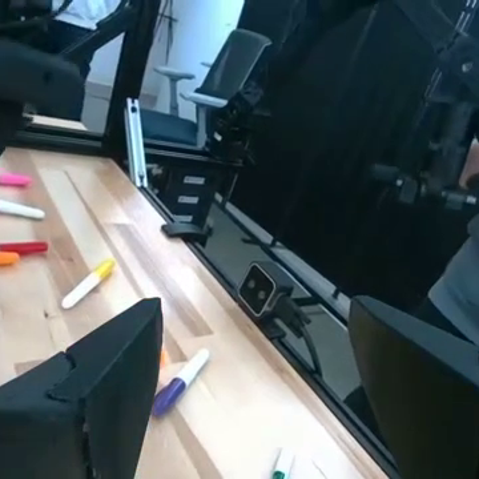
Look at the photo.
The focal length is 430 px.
Which direction, right or left, should a viewer glance to move from the red cap at [33, 246] over to the green marker at [285, 458] in this picture? right
If a caption for this image read 'the green marker at [285, 458] is on the left, the red cap at [33, 246] is on the right', would the caption contain an error? yes
